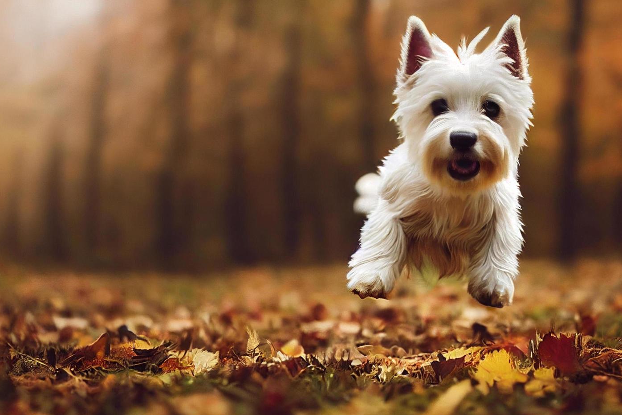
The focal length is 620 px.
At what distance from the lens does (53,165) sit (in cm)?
1625

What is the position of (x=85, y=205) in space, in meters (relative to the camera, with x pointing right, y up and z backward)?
(-5.69, 0.06, -15.51)

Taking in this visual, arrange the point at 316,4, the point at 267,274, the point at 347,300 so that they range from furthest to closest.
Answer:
the point at 316,4 → the point at 267,274 → the point at 347,300

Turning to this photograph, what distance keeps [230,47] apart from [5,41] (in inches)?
296

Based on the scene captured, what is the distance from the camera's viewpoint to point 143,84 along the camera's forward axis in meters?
13.6

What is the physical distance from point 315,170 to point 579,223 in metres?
4.81

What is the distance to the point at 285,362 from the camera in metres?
2.64

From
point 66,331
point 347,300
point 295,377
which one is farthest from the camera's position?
point 347,300

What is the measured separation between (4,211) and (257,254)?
32.6 ft

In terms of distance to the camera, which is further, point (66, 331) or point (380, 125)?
point (380, 125)

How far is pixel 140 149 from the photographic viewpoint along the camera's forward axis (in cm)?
1387

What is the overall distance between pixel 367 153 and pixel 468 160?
861 cm

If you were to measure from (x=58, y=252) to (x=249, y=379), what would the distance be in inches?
596

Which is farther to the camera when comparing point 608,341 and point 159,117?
point 159,117

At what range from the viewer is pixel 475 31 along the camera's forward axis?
957 cm

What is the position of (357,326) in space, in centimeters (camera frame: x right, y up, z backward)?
(29, -74, -384)

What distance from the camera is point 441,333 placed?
11.6ft

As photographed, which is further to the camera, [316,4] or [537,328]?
[316,4]

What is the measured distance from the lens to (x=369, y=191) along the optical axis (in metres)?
3.47

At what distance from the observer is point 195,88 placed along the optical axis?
1290 cm

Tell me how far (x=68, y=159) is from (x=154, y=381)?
14.6 meters

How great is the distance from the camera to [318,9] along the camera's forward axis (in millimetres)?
11759

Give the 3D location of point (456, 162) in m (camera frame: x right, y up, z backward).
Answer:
(0.56, 0.17, -2.38)
